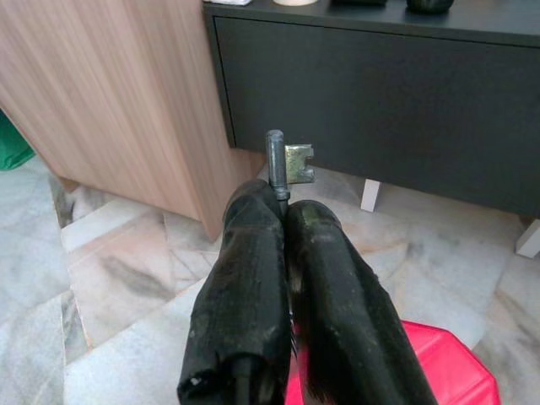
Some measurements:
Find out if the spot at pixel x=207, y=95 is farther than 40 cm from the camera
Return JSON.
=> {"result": true}
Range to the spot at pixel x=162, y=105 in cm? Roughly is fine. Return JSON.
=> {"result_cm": 63}
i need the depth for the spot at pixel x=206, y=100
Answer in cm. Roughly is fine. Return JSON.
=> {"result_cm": 73}
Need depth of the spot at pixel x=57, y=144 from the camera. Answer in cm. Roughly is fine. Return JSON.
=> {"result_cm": 92}
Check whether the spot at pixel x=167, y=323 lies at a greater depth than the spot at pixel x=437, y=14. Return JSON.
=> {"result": true}
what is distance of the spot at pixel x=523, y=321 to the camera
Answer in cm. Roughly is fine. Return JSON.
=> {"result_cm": 76}
